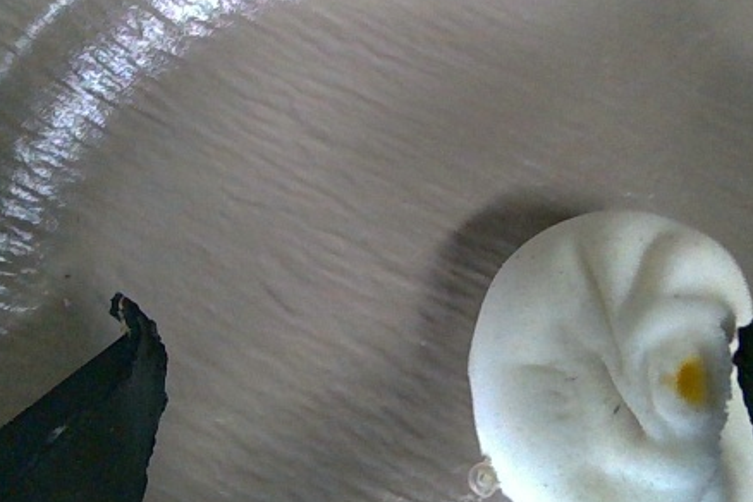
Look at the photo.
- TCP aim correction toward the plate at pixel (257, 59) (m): 0.033 left, 0.028 up
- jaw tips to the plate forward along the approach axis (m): 0.049
